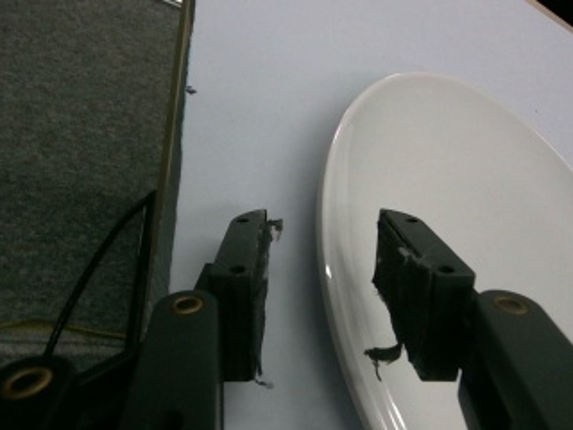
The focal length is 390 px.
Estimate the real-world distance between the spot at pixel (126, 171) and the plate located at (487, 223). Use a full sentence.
The Euclidean distance from the spot at pixel (126, 171) to the plate located at (487, 223) measures 27.3 inches.

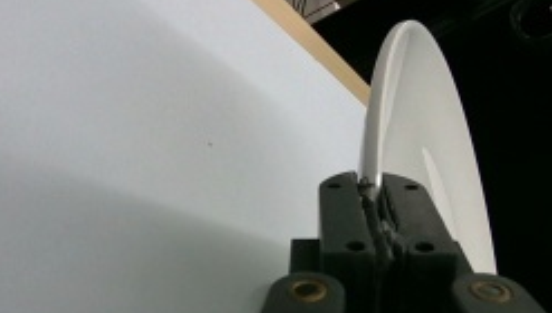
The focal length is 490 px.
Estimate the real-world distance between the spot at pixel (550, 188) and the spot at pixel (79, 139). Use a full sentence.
The Euclidean distance from the spot at pixel (550, 188) to the spot at pixel (79, 139) measures 45.3 inches.

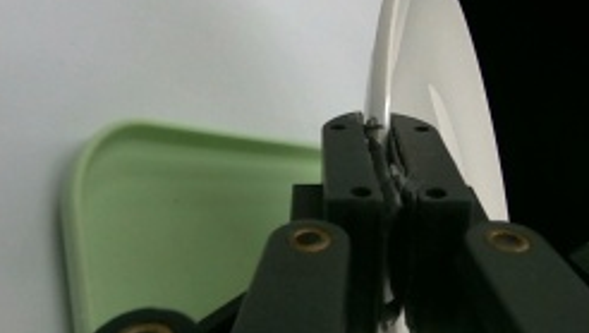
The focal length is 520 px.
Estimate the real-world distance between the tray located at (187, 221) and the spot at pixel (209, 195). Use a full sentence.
The Euclidean distance from the tray located at (187, 221) to the spot at pixel (209, 195) measures 0.8 inches.

